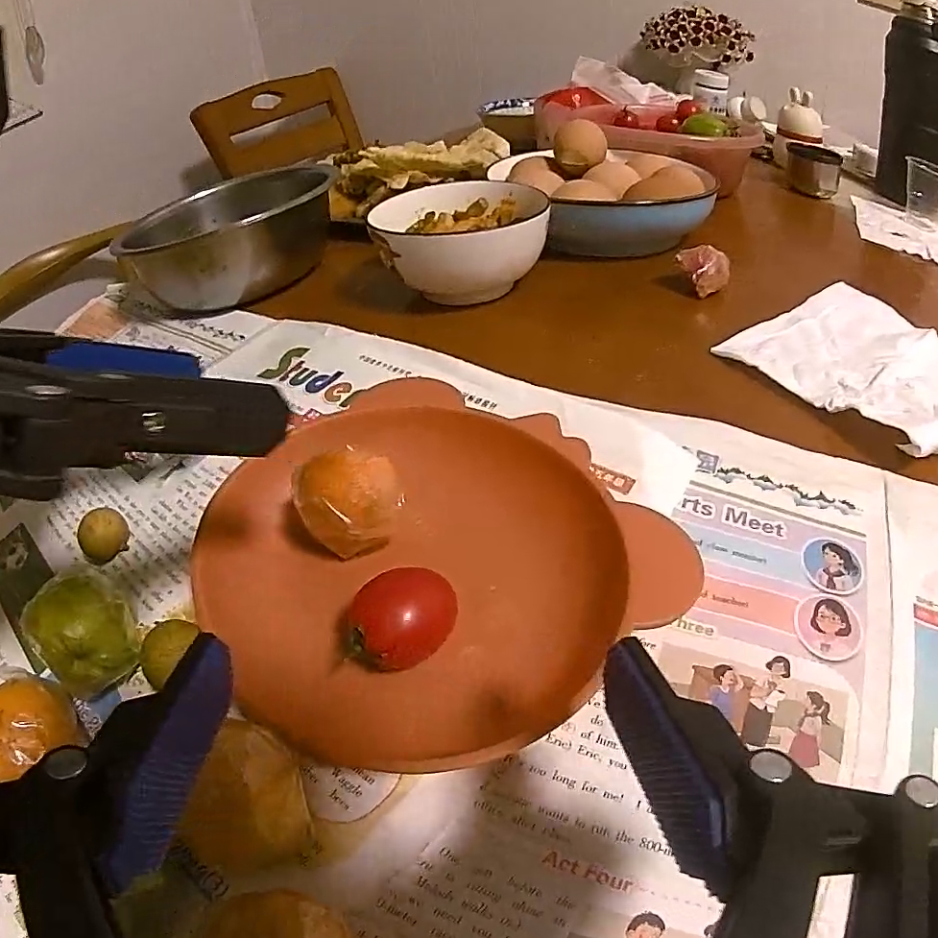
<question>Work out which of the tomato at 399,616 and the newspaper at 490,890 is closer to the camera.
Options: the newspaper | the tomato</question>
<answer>the newspaper</answer>
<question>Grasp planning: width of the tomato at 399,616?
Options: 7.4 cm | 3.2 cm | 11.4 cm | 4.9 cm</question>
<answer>3.2 cm</answer>
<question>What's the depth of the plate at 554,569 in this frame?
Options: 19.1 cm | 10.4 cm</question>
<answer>19.1 cm</answer>
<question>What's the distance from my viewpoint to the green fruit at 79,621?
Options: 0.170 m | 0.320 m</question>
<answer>0.170 m</answer>
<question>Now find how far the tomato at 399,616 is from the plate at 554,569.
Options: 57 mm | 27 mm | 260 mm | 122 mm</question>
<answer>57 mm</answer>
